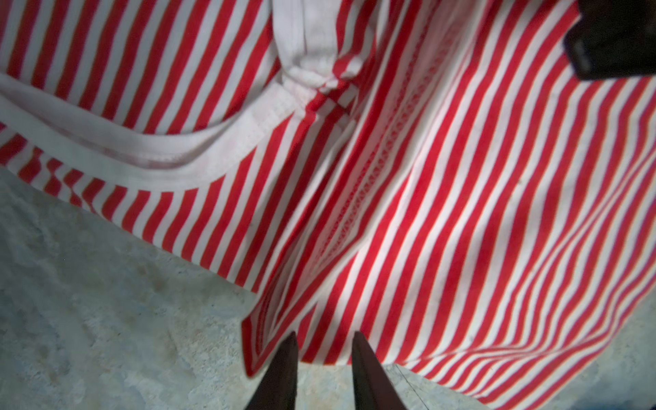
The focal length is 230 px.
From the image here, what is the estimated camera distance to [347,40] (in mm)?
96

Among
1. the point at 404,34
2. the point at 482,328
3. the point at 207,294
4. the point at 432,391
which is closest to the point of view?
the point at 404,34

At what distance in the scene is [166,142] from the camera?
103mm

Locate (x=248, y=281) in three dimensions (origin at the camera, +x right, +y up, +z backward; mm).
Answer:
(-39, -35, -119)

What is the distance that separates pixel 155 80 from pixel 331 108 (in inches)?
3.03

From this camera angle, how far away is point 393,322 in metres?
0.11

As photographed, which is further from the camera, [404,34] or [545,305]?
[545,305]

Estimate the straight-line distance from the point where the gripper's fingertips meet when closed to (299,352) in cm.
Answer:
2.0

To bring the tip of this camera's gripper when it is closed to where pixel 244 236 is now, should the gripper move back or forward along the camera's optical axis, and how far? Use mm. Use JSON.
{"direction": "forward", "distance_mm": 20}

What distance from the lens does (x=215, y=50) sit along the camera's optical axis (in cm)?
9.8

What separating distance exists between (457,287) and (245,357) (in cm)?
10.2

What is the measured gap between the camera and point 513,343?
116 mm

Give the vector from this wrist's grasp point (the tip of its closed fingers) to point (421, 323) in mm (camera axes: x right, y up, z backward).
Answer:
(47, 1, -14)

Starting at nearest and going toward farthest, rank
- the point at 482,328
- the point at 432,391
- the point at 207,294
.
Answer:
the point at 482,328 → the point at 207,294 → the point at 432,391

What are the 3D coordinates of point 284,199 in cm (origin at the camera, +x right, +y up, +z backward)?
(-1.9, 0.5, -11.0)

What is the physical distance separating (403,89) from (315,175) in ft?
0.15

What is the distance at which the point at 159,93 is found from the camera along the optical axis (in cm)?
10.1

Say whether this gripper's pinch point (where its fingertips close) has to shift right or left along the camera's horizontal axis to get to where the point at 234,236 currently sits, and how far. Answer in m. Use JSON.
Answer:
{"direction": "left", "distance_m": 0.044}

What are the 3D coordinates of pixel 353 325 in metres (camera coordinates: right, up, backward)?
(0.014, -0.050, -0.106)

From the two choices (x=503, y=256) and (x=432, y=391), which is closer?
(x=503, y=256)

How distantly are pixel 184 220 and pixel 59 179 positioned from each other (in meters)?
0.06

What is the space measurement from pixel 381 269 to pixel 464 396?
0.419 feet

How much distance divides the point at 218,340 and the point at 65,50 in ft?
0.49

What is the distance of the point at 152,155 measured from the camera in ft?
0.34

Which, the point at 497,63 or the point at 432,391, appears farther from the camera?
the point at 432,391

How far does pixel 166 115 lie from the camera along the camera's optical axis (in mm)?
103

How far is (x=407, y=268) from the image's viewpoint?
0.356ft
